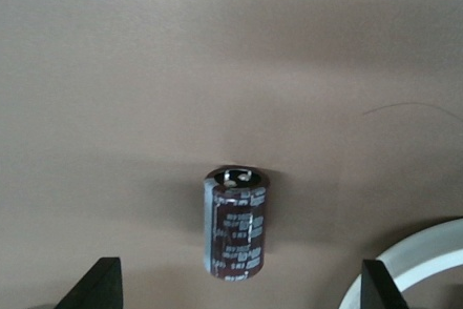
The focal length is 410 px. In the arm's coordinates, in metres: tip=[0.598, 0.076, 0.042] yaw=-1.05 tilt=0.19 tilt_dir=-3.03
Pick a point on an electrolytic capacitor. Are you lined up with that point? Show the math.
Electrolytic capacitor: at (234, 223)
Spot straight below the gripper: (247, 253)
Error right in the image ≈ -0.005 m
Error up in the image ≈ 0.016 m
Image right, in the arm's axes = (cos(yaw), sin(yaw)) = (cos(-1.05), sin(-1.05)) = (0.498, -0.867)
Image up, in the arm's axes = (-sin(yaw), cos(yaw)) = (0.867, 0.498)
Move = error right × image right + error up × image up = -0.005 × (0.498, -0.867) + 0.016 × (0.867, 0.498) = (0.011, 0.012) m
Target = tip + move = (0.598, 0.076) + (0.011, 0.012) = (0.609, 0.088) m
Distance to move = √(0.011² + 0.012²) = 0.016 m
Lined up (within 0.02 m)? 0.016 < 0.02, so yes
